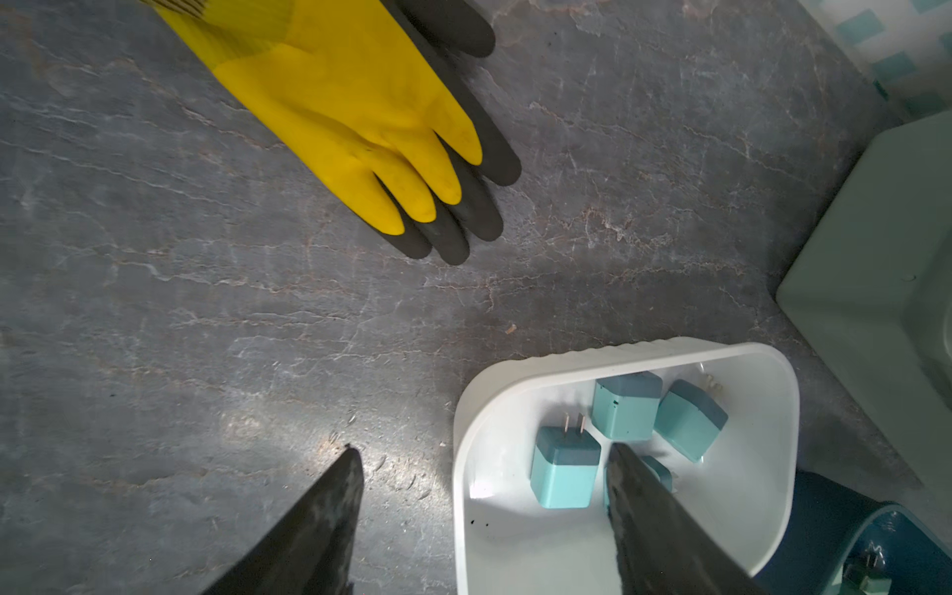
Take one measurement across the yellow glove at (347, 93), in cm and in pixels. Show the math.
Real size ~ 8.6 cm
Edges: (292, 149), (412, 28)
Size in pixels = sqrt((412 - 292)**2 + (149 - 28)**2) = 170 px
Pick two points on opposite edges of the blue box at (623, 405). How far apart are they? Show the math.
Real size ~ 4.5 cm
Edges: (593, 405), (657, 407)
Size in pixels = sqrt((657 - 593)**2 + (407 - 405)**2) = 64 px
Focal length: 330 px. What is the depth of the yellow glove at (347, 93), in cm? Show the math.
Depth = focal length * real size / size in pixels = 330 * 8.6 / 170 = 16.7 cm
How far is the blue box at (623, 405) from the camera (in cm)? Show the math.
Depth = focal length * real size / size in pixels = 330 * 4.5 / 64 = 23.2 cm
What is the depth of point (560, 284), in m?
0.24
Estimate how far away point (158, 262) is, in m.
0.18
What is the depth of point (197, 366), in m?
0.19
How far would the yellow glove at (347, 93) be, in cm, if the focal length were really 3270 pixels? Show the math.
Depth = focal length * real size / size in pixels = 3270 * 8.6 / 170 = 165.4 cm
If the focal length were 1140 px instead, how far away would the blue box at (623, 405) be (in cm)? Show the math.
Depth = focal length * real size / size in pixels = 1140 * 4.5 / 64 = 80.2 cm
